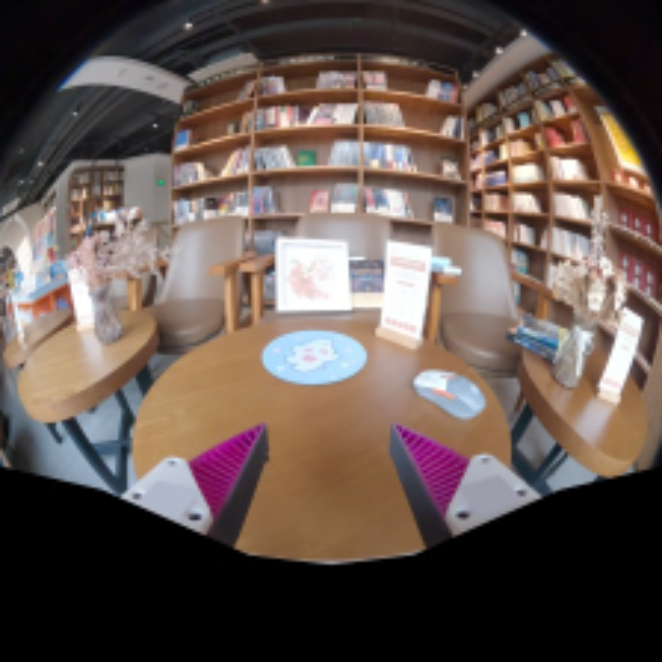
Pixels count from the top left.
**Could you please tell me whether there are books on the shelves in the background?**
Yes, the shelves in the background hold many books.

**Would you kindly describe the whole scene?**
A gripper with two magenta-ribbed fingers reaches over a round wooden table holding a blue mat, a computer mouse, a framed picture and a white upright sign. Brown chairs and smaller tables with dried flowers stand around it. Tall wooden shelves filled with books line the walls behind.

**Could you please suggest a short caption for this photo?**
Gripper over a bookshop café table

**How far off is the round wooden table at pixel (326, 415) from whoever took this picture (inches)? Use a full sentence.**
The camera sees the round wooden table at pixel (326, 415) at a depth of 13.8 inches.

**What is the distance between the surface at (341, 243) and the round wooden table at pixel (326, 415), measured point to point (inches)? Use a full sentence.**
The straight-line distance between the surface at (341, 243) and the round wooden table at pixel (326, 415) is 32.5 inches.

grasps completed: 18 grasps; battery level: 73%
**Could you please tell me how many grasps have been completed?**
18 grasps have been completed.

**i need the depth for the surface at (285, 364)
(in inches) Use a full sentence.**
The camera sees the surface at (285, 364) at a depth of 18.3 inches.

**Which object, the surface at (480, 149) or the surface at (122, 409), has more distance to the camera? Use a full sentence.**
Of the surface at (480, 149) and the surface at (122, 409), the more remote from the camera is the surface at (480, 149).

